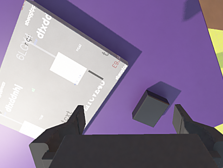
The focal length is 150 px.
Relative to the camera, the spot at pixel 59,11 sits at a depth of 22 cm.
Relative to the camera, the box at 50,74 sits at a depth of 24 cm.
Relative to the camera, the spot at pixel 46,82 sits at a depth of 24 cm.
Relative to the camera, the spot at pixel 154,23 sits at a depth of 22 cm.
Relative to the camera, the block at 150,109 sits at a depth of 25 cm.
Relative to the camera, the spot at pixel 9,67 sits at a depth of 24 cm.
